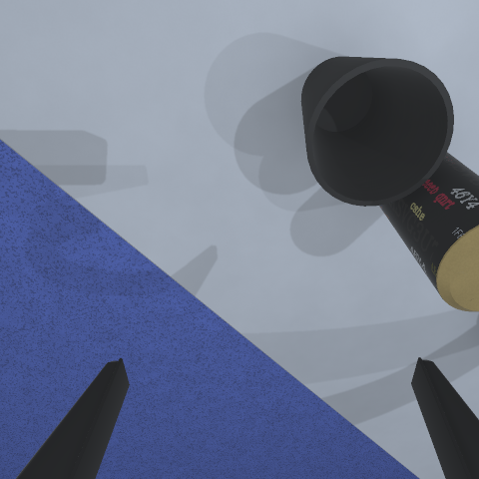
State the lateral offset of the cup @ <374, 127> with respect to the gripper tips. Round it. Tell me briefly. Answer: 0.07 m to the right or so.
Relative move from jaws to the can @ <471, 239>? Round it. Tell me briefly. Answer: I'd say 0.08 m to the right, 0.01 m up and 0.06 m forward.
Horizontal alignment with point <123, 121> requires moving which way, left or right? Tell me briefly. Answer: I'd say left.
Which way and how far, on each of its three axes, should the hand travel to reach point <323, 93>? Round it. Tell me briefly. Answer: Travel 0.02 m to the right, 0.06 m up and 0.10 m forward.
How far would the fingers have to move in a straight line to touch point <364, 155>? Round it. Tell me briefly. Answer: About 0.16 m straight-line.
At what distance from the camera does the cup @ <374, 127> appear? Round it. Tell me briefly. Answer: Depth: 0.25 m.
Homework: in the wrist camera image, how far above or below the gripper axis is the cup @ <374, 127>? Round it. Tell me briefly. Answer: Just 0.03 m up.
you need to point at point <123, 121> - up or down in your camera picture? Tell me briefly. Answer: Shift up, then it points at point <123, 121>.
